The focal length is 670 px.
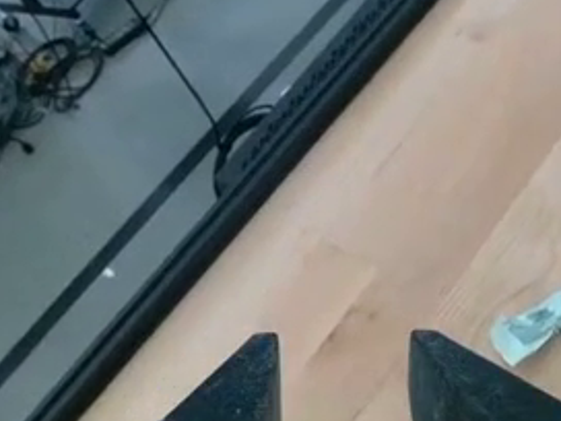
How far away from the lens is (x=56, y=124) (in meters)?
2.49

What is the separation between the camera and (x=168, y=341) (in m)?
0.45

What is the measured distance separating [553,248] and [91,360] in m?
0.30

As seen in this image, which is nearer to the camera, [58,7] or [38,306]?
[38,306]

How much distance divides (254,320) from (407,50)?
0.819 feet

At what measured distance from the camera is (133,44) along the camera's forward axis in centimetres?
262.2

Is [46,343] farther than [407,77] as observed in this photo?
Yes

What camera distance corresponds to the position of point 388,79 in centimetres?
51.9

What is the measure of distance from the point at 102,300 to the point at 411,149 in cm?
150.2

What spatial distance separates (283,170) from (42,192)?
192.8cm

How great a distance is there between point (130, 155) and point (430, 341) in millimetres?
2147

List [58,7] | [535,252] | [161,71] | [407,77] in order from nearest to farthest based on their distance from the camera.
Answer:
1. [535,252]
2. [407,77]
3. [161,71]
4. [58,7]

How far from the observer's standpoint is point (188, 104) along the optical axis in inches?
87.47

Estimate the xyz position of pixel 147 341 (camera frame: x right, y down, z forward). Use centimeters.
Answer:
(-9.1, 9.0, 45.4)

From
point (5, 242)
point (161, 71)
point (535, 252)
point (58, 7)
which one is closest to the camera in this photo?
point (535, 252)

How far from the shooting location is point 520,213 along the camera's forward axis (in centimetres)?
39.8

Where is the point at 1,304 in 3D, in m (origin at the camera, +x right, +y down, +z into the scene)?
(-0.837, 0.282, 1.981)

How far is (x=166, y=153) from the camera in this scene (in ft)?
6.91

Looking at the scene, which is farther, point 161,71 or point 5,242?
point 161,71

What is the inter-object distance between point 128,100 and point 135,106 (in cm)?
6.4

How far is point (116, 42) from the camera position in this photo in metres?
2.68

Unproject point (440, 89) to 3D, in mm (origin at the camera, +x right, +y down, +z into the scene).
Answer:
(116, -87, 489)

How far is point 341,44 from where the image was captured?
554 millimetres
